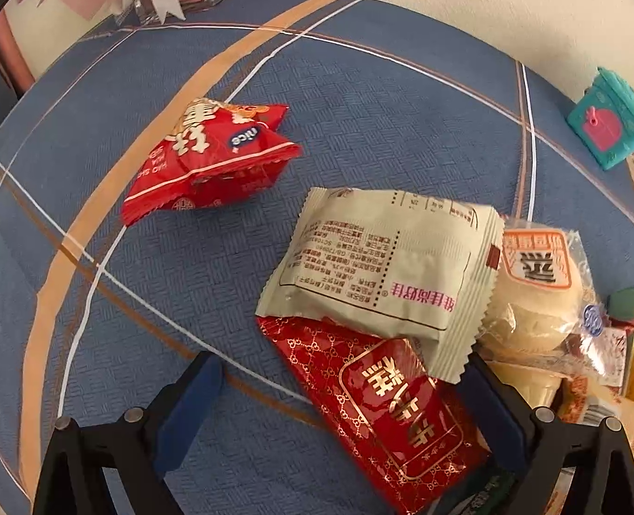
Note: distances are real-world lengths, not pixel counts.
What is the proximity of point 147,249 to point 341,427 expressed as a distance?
12.2 cm

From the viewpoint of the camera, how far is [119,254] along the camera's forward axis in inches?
4.99

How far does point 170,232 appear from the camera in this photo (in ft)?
0.428

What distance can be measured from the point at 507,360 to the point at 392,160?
112 mm

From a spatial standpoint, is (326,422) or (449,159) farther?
(449,159)

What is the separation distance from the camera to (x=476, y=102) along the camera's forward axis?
0.157 meters

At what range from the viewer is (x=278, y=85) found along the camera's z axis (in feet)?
0.509

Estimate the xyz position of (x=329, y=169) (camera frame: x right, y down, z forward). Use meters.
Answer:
(0.006, -0.044, 0.140)

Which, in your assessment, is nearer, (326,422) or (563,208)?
(326,422)

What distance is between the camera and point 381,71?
6.34 inches

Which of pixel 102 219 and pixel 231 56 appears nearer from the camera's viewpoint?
pixel 102 219

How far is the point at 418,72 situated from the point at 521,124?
0.085 m

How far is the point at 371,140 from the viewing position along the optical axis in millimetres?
145

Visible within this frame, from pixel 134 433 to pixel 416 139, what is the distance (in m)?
0.181

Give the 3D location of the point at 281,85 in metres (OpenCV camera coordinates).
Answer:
(-0.023, -0.107, 0.155)

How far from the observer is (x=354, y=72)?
6.29 inches

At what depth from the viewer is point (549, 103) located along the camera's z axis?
168 mm
